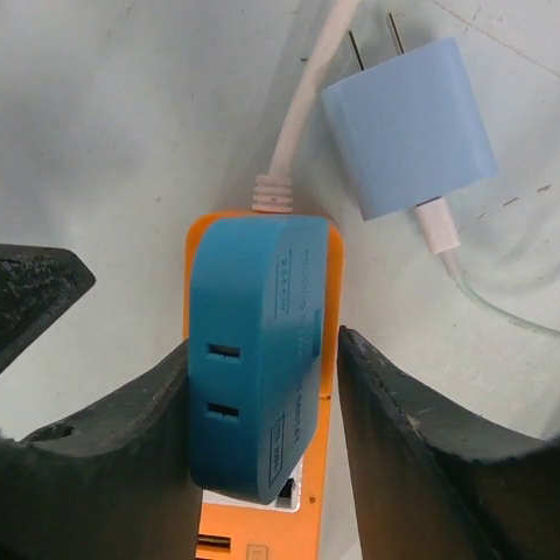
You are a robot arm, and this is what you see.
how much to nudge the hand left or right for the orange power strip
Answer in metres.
left by 0.009m
